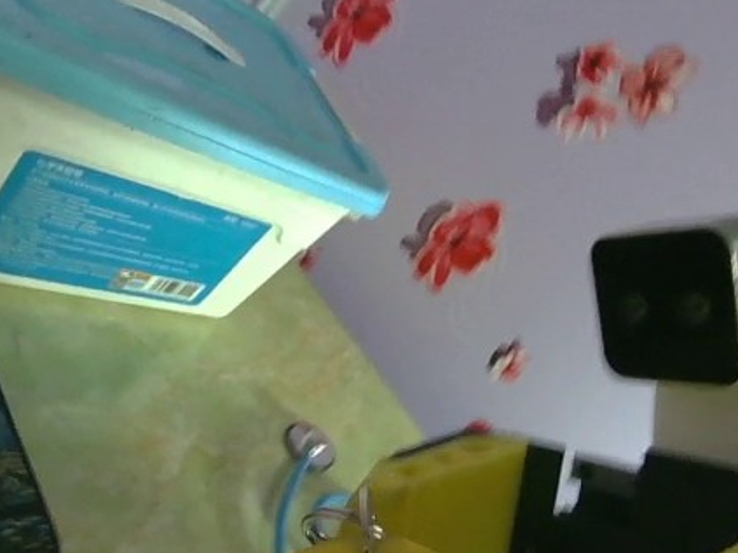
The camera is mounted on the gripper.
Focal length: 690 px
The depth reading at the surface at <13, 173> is 372 mm.
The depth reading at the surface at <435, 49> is 743 mm.
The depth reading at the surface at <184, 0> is 501 mm.
